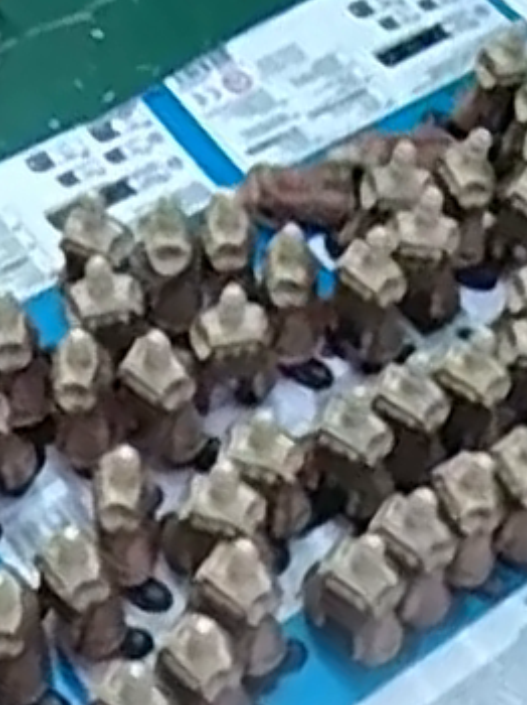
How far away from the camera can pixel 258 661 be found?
1.238 ft

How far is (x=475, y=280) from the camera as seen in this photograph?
461 mm

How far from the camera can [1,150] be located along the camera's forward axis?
493 mm

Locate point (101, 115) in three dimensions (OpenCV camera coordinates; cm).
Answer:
(-6.0, -8.7, 50.4)

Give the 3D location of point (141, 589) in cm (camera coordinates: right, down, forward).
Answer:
(-3.5, 6.8, 39.5)

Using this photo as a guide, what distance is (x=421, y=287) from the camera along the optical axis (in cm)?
44.0

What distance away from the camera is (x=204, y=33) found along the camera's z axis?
1.739ft

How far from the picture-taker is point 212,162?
0.499m

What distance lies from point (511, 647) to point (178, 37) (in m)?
0.266

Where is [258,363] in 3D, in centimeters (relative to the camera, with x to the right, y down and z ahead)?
(-0.2, 0.3, 42.7)

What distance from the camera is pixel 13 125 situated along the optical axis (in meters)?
0.501

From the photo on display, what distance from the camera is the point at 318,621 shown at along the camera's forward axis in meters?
0.394

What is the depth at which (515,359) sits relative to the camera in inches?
16.05
